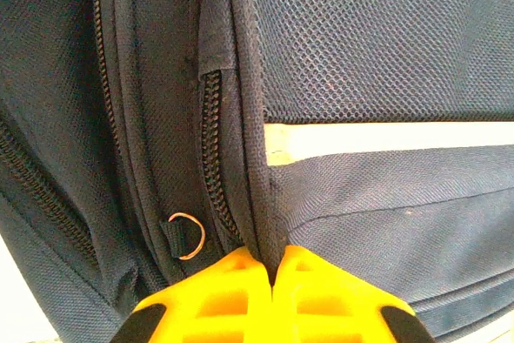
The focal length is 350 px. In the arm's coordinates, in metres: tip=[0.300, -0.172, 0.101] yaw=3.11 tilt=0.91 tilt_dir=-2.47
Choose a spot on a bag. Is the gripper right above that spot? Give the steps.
Bag: at (159, 52)
Where the gripper would land: (222, 251)
Gap right in the image: about -0.025 m
Gap up in the image: about 0.058 m
Image right, in the arm's axes = (cos(yaw), sin(yaw)) = (cos(3.11), sin(3.11)) = (-1.000, 0.032)
Image up, in the arm's axes = (-sin(yaw), cos(yaw)) = (-0.032, -1.000)
Move = gap right * image right + gap up * image up = -0.025 * (-1.000, 0.032) + 0.058 * (-0.032, -1.000) = (0.023, -0.059) m
Goal = tip + move = (0.300, -0.172) + (0.023, -0.059) = (0.323, -0.231) m
Length of the move = sqrt(0.023^2 + (-0.059)^2) = 0.063 m
Lined up (within 0.02 m)? 0.063 >= 0.02, so no
